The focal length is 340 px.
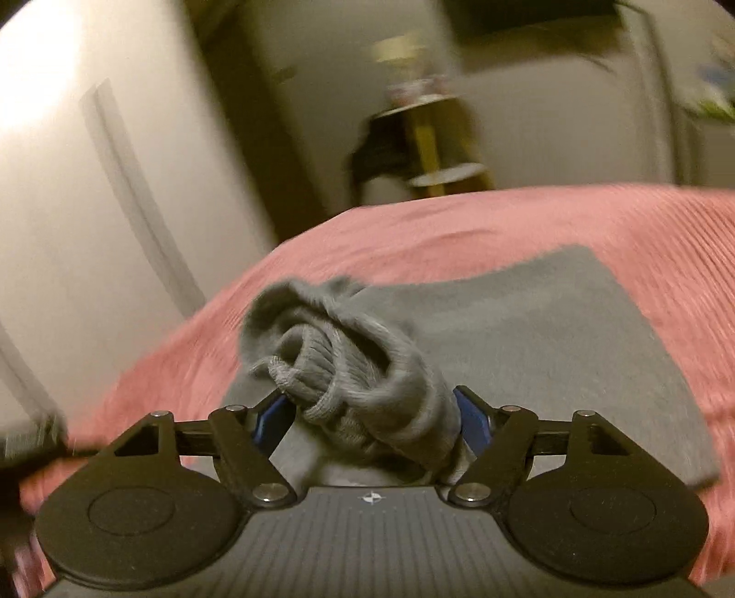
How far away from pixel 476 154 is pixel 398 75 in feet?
1.99

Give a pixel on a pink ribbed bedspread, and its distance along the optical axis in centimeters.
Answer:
(483,221), 50.7 centimeters

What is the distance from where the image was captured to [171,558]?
0.116 feet

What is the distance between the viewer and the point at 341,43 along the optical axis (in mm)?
1700

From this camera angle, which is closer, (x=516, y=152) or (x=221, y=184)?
(x=221, y=184)

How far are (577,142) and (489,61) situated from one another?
24.42 inches

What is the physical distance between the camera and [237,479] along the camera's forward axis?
0.06 m

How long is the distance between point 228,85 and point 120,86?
180.1 cm

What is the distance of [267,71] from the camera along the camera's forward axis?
2125mm

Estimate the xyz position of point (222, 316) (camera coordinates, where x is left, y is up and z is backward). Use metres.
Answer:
(0.266, -0.007, -0.563)

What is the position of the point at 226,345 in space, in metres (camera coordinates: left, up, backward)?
(0.217, -0.049, -0.471)

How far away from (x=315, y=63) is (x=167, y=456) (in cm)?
256.0

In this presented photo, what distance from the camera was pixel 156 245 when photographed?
1.13 m

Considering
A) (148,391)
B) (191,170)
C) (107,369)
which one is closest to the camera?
(148,391)

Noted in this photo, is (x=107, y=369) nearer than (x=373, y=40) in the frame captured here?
Yes

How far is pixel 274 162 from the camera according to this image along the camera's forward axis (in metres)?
2.50

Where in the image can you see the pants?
(331,349)

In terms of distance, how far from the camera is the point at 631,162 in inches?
48.44

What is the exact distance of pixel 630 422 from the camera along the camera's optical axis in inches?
6.49
